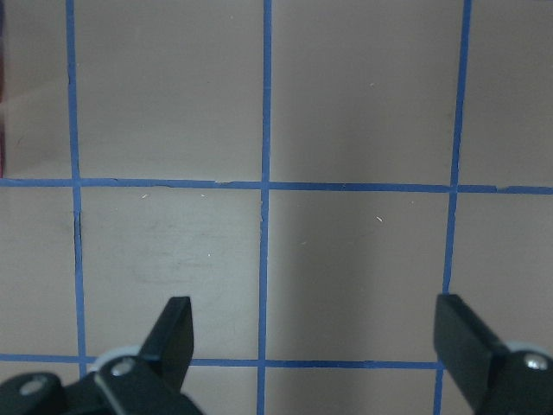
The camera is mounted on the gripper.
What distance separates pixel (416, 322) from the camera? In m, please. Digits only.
0.533
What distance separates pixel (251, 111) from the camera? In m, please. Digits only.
0.500
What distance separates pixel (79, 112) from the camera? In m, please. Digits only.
0.500
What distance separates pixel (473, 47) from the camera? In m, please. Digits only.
0.493
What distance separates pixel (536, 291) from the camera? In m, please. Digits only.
0.530
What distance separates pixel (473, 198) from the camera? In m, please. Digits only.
0.514
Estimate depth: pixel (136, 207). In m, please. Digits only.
0.513
